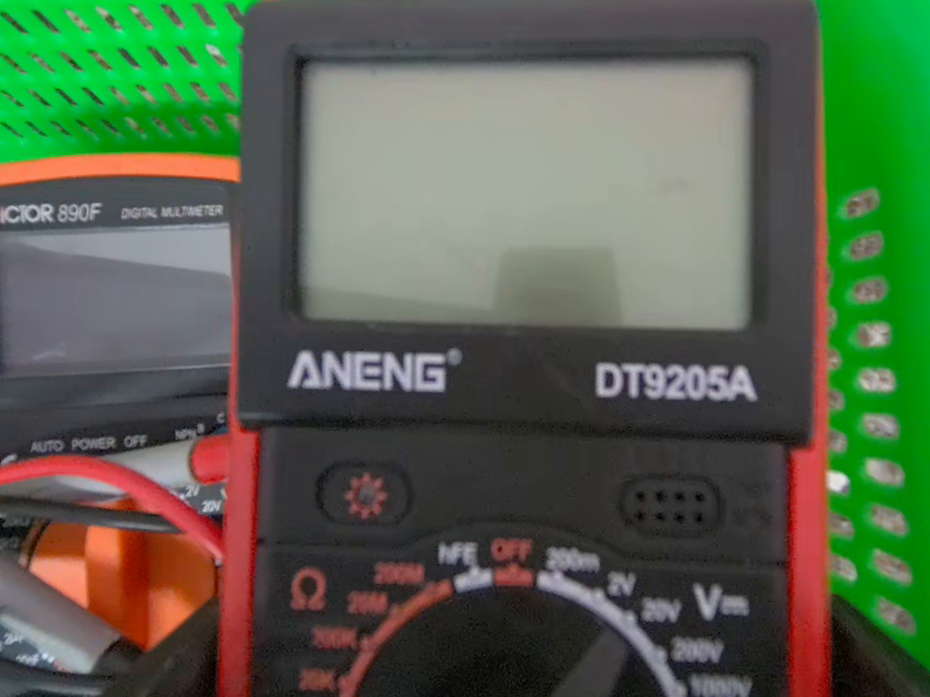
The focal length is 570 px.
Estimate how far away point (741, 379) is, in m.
0.07
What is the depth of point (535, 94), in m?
0.07
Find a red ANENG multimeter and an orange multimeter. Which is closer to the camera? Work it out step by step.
Red ANENG multimeter: pixel (564, 333), depth ≈ 7.1 cm
Orange multimeter: pixel (85, 294), depth ≈ 13.1 cm
Compare the depths: 7.1 < 13.1
Answer: red ANENG multimeter
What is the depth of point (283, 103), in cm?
7.4
